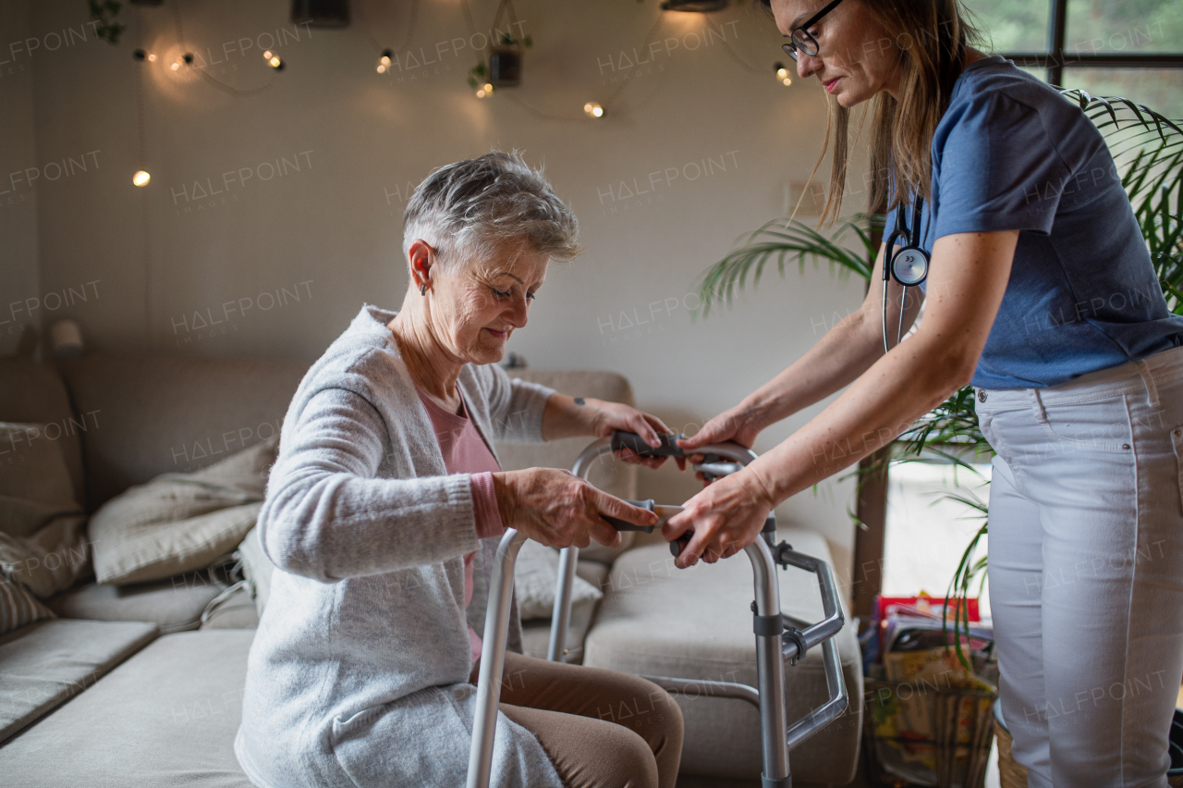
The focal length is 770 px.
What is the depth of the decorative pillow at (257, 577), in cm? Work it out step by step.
Edges: (256, 527), (261, 616)
Physical size ~ 22.4 cm
Size in the image = sqrt((261 - 256)**2 + (616 - 527)**2) = 89 px
Distance from the camera = focal length * physical size / size in the image = 770 * 22.4 / 89 = 193.8 cm
